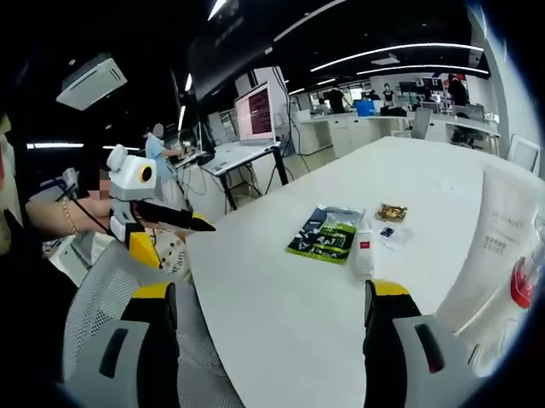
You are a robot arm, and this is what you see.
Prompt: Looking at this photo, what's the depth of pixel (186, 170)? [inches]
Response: 65.9 inches.

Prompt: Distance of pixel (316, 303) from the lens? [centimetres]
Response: 21.1 centimetres.

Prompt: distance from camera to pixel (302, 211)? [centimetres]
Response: 43.6 centimetres.

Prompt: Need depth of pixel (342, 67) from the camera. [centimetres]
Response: 389.7 centimetres.

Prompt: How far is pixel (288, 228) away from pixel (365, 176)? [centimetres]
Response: 31.4 centimetres.

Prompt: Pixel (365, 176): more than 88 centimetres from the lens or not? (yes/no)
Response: No.

